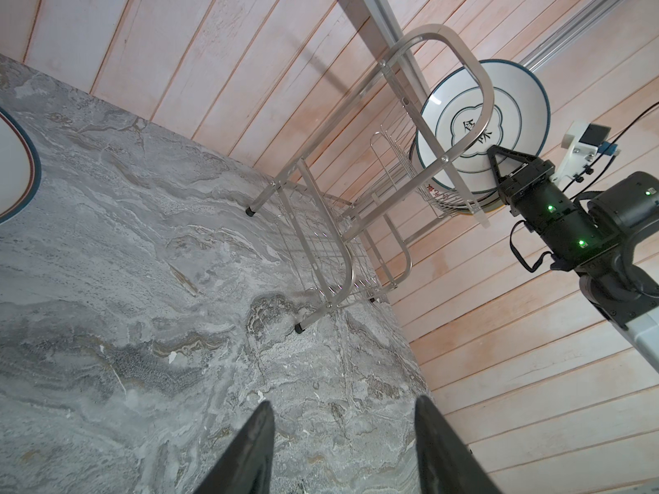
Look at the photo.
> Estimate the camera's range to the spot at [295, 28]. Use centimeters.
46.8 centimeters
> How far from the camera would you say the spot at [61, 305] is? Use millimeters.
266 millimeters
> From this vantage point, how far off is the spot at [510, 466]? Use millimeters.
657 millimeters
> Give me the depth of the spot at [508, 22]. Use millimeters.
613 millimeters
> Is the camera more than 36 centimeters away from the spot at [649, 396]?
yep
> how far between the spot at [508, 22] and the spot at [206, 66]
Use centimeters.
64.9 centimeters
